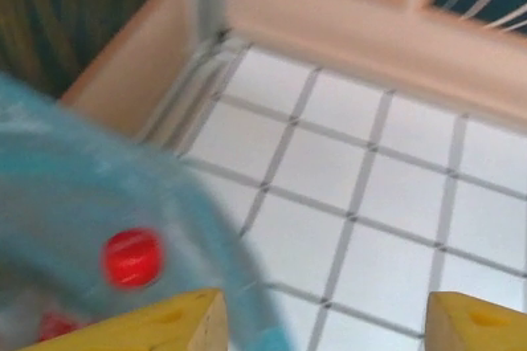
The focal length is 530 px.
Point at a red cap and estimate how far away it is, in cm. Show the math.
Location: (130, 257)
Edges: (132, 229), (132, 288)
Span in the image = 288 - 229 = 59 px
True span ≈ 3.1 cm
Distance = focal length * true span / span in the image = 530 * 3.1 / 59 = 27.8 cm
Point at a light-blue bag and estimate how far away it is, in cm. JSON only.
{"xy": [41, 143], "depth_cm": 25.6}
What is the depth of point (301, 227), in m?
0.550
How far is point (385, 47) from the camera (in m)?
0.695
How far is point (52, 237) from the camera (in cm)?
28.3
